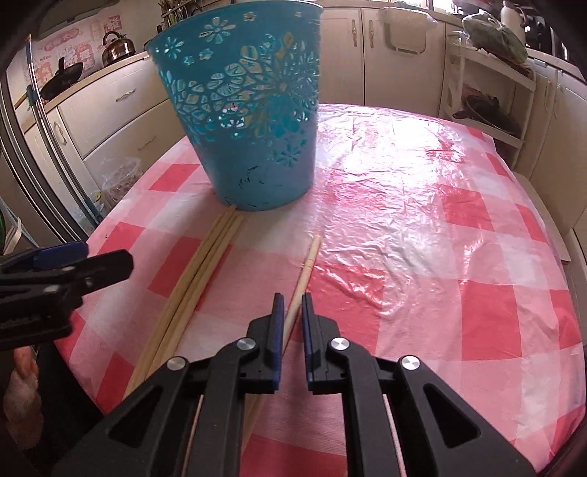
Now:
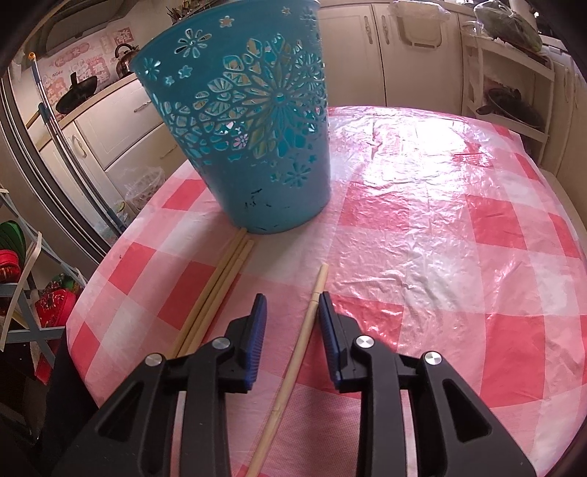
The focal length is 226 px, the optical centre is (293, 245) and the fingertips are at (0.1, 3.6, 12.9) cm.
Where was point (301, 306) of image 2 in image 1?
[293, 271]
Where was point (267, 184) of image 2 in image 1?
[262, 161]
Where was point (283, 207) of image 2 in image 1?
[274, 185]
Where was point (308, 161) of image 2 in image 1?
[299, 144]
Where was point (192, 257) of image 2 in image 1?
[183, 232]
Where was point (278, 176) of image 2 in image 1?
[273, 155]
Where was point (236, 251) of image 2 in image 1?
[226, 225]
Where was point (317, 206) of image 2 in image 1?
[303, 186]
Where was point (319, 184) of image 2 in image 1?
[307, 167]
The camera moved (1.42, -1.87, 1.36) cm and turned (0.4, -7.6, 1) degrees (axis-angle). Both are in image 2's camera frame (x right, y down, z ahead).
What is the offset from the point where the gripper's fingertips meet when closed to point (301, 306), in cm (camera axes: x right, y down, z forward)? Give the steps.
Match in image 1: (293, 271)
Lens distortion: small
Corrected for the turn = (293, 271) rotated by (-0.4, 7.6, -1) degrees = (324, 273)
Disparity in y = 273 − 306 = -33 px
Pixels from centre = 273 − 245 = 28 px
Depth = (focal length × move down − pixels from centre × move ahead) / disparity = (226 × (-1.87) − 28 × 1.36) / (-33) = (-422.62 − 38.08) / (-33) = -460.7 / (-33) = 14.0 cm
Right of the camera = (x − centre x) × depth / focal length = (301 − 293) × 14.0 / 226 = 0.5 cm
Down from the camera = (y − centre y) × depth / focal length = (306 − 245) × 14.0 / 226 = 3.8 cm
Offset = (right, down, depth) − fingertips = (0.5, 3.8, 14.0) − (0.1, 3.6, 12.9) = (0.4, 0.2, 1.1) cm
Between the fingers? maybe
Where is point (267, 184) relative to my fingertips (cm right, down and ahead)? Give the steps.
Match in image 1: (262, 161)
Lens distortion: small
Corrected for the turn = (262, 161) rotated by (-0.4, 7.6, -1) degrees = (291, 164)
Disparity in x = 291 − 267 = 24 px
Pixels from centre = 291 − 293 = -2 px
Depth = (focal length × move right − pixels from centre × move ahead) / disparity = (226 × 1.42 − (-2) × 1.36) / 24 = (320.92 − (-2.72)) / 24 = 323.64 / 24 = 13.5 cm
Right of the camera ≈ -1.6 cm
Down from the camera ≈ -3.8 cm
Offset = (right, down, depth) − fingertips = (-1.6, -3.8, 13.5) − (0.1, 3.6, 12.9) = (-1.7, -7.4, 0.6) cm
Between the fingers? no
